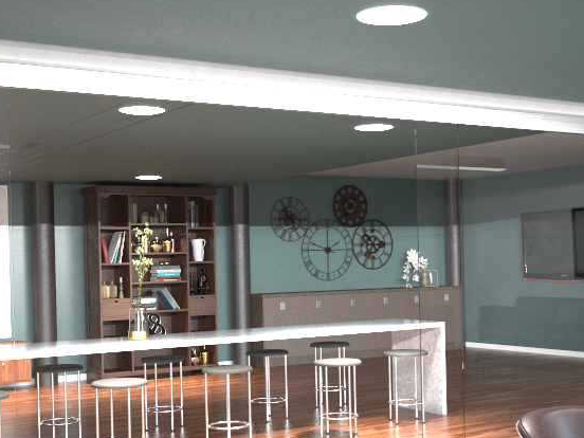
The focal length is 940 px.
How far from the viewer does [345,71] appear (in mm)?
4281

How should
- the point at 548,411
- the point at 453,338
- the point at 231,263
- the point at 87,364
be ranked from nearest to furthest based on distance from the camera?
the point at 548,411, the point at 453,338, the point at 87,364, the point at 231,263

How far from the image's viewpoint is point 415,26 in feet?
11.4

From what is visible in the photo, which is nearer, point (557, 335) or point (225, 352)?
point (557, 335)

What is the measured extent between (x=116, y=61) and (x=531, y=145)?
8.02 ft

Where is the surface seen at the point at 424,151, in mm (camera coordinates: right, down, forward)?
(681, -343, 4803)

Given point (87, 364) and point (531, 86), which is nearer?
point (531, 86)

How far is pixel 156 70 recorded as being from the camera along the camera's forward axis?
3.94 metres

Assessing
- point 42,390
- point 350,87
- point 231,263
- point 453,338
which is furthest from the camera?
point 231,263

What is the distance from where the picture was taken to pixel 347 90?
14.6ft

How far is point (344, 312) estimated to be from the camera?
11.0 meters

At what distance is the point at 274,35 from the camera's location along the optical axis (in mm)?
3591

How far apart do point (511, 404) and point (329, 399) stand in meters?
3.06

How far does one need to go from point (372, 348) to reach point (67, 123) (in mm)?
6377

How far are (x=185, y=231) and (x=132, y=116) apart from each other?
4527 millimetres

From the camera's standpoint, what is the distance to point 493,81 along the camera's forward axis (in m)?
4.59

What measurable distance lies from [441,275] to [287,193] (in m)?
6.46

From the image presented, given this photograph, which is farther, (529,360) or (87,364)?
(87,364)

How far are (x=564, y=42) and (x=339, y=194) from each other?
25.6 feet

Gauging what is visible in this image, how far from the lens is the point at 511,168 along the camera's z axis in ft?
16.7

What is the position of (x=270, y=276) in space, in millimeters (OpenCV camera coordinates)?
(-252, 679, 11015)

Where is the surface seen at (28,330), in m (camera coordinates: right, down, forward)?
(-2.65, 1.13, 9.53)

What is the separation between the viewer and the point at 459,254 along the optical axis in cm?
489
